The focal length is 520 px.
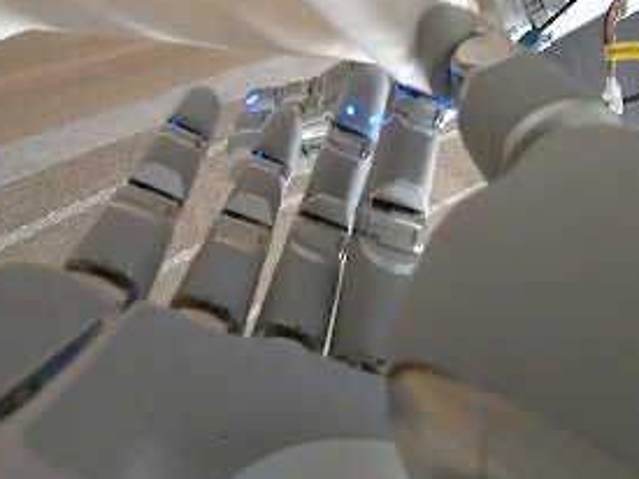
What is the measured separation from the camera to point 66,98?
22.54 inches

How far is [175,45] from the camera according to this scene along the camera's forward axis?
0.581 metres

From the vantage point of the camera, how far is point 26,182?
62.4 centimetres

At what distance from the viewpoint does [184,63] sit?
25.73 inches

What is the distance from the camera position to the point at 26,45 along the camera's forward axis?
42.5cm

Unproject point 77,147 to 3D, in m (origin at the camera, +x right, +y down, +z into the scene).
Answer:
(-0.297, -0.106, 0.655)

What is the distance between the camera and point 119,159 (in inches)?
26.63

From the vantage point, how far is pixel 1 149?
0.615 m

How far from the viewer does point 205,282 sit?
109 millimetres

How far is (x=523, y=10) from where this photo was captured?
310 mm
